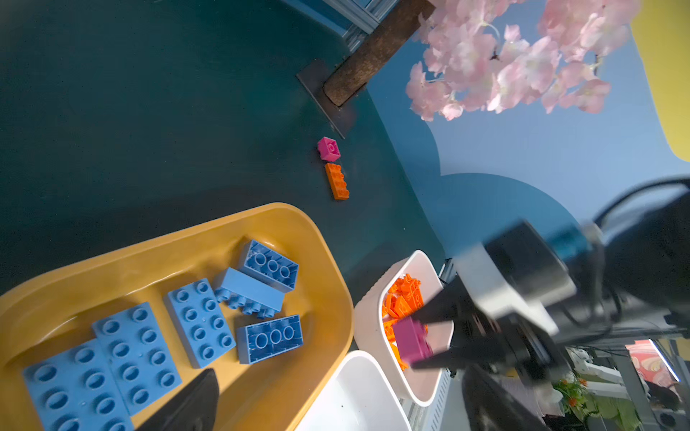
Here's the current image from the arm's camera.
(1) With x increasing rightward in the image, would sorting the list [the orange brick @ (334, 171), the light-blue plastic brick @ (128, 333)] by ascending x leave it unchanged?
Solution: no
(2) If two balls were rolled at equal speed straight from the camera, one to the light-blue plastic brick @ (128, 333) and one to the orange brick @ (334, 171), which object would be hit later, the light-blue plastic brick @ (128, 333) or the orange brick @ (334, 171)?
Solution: the orange brick
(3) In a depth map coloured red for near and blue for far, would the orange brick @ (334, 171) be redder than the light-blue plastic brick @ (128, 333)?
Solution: no
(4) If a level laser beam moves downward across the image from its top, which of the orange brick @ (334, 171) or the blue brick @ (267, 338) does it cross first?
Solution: the orange brick
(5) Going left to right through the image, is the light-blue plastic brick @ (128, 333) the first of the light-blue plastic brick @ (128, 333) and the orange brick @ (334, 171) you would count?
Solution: yes
